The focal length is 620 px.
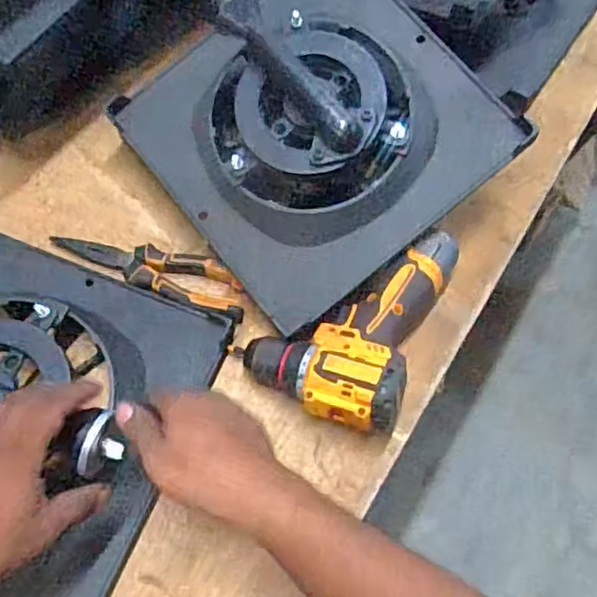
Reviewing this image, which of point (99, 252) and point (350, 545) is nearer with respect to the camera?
point (350, 545)

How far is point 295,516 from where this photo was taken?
392 millimetres

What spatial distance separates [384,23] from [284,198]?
0.659 feet

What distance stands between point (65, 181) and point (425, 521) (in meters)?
0.999

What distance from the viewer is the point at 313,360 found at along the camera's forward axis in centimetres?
53.3

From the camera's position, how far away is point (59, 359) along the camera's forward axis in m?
0.524

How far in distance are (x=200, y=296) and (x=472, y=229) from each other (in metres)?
0.291

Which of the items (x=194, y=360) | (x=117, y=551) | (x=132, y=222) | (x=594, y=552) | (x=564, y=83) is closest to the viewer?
(x=117, y=551)

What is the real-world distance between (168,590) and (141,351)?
20.4 cm

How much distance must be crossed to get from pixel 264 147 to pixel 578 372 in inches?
46.77

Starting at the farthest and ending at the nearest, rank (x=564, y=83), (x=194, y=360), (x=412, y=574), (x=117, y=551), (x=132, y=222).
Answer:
1. (x=564, y=83)
2. (x=132, y=222)
3. (x=194, y=360)
4. (x=117, y=551)
5. (x=412, y=574)

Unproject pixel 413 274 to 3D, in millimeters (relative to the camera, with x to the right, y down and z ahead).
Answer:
(105, -22, 573)

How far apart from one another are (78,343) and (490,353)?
1.070 m

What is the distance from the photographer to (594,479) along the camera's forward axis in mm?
1386

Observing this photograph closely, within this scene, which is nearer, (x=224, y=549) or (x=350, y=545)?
(x=350, y=545)

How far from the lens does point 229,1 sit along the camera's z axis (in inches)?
21.19

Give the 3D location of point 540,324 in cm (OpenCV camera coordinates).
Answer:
(56.7, 6.0, 145.9)

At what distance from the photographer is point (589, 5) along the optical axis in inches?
30.56

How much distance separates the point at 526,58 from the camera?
727 millimetres

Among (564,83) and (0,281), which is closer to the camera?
(0,281)

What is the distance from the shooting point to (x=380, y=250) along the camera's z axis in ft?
1.955

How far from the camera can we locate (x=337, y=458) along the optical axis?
0.561m

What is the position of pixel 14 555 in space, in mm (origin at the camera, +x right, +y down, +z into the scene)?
(-177, 160, 388)
